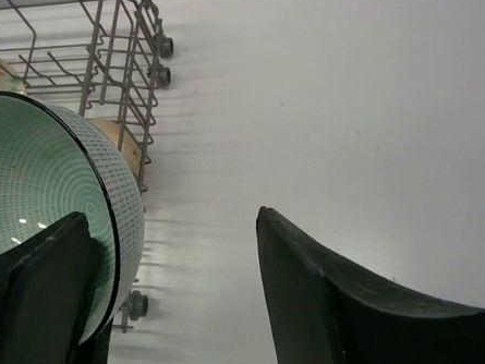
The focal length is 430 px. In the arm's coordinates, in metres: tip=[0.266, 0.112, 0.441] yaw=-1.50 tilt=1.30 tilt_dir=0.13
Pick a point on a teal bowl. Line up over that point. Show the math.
Teal bowl: at (19, 161)
Spot straight below the gripper: (256, 314)
Offset right in the image ≈ -0.086 m
Offset up in the image ≈ 0.043 m
Image right, in the arm's axes = (cos(yaw), sin(yaw)) = (cos(-1.50), sin(-1.50)) = (0.071, -0.997)
Image up, in the arm's axes = (-sin(yaw), cos(yaw)) = (0.997, 0.071)
Move = offset right × image right + offset up × image up = -0.086 × (0.071, -0.997) + 0.043 × (0.997, 0.071) = (0.037, 0.089) m
Goal = tip + move = (0.266, 0.112) + (0.037, 0.089) = (0.303, 0.201) m
Distance to move = √(0.037² + 0.089²) = 0.096 m
Lined up already (within 0.02 m)? 0.096 ≥ 0.02, so no
